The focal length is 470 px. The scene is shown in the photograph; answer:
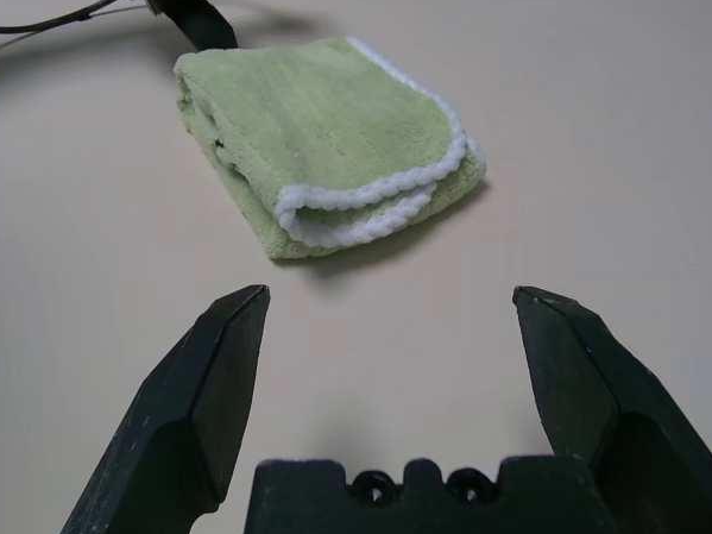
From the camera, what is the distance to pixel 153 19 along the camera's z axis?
36.6 cm

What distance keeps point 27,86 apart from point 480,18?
354mm

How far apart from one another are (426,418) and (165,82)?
0.270 metres

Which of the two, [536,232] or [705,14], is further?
[705,14]

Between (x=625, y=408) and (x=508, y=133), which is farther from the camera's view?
(x=508, y=133)

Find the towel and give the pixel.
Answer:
(325,143)

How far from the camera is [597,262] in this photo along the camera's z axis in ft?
0.741

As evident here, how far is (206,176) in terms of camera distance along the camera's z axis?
246 millimetres

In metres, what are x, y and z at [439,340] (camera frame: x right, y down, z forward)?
(0.034, 0.030, 0.191)

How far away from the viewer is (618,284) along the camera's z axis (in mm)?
217

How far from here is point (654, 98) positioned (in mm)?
332

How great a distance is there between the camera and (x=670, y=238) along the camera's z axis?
0.789 feet

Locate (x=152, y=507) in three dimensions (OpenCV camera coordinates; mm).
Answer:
(-30, 36, 68)

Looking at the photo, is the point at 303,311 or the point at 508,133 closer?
the point at 303,311

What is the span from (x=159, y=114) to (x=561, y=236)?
0.240 meters

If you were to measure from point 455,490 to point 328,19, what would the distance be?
0.396 meters

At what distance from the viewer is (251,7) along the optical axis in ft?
1.266

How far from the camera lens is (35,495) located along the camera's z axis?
144 millimetres
